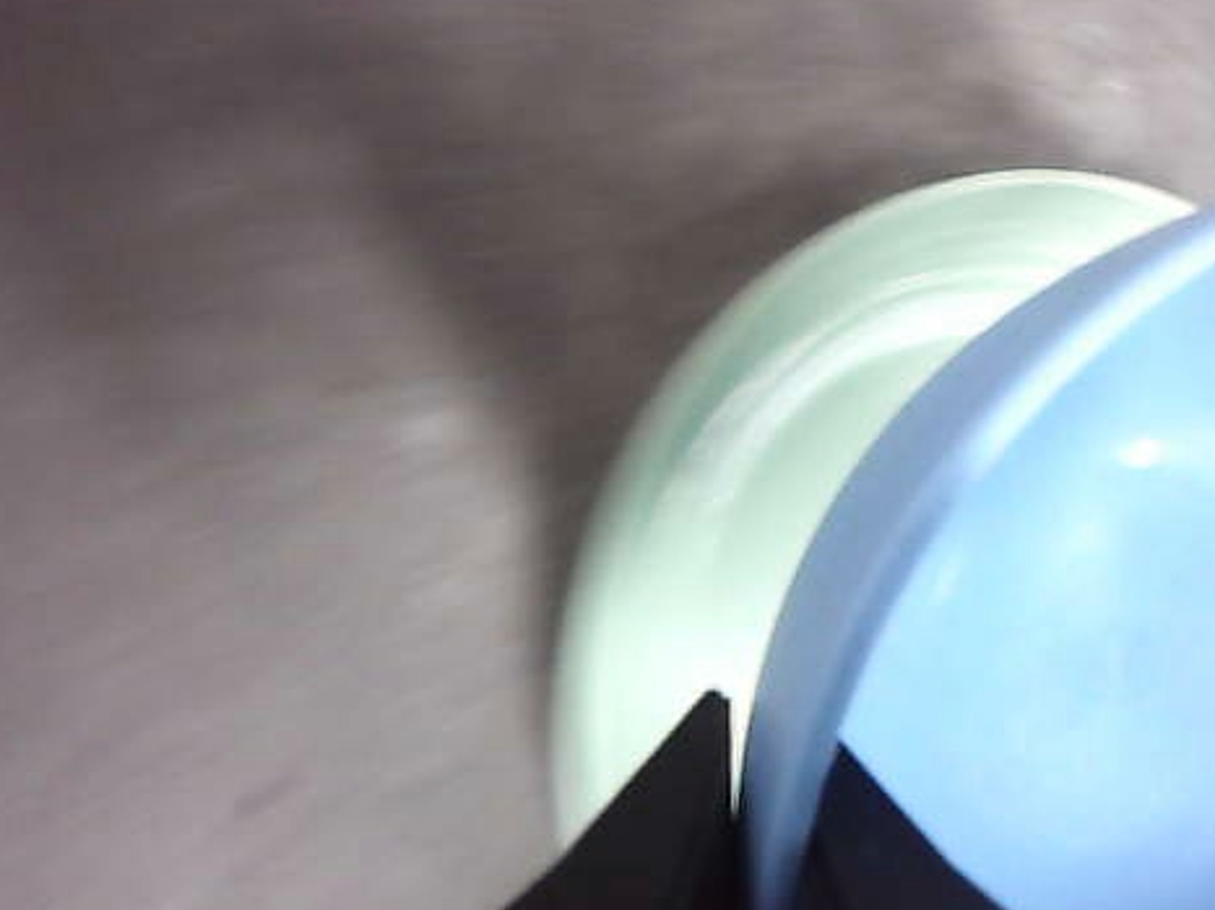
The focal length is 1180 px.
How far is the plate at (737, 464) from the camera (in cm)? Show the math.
Physical size: about 15.2 cm
Edge pixels: (552, 781), (1020, 173)
Size in the image = sqrt((1020 - 552)^2 + (781 - 173)^2) = 767 px
Distance from the camera = focal length * physical size / size in the image = 1180 * 15.2 / 767 = 23.4 cm
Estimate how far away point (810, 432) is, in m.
0.240
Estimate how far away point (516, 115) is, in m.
0.223
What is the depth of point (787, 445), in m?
0.238
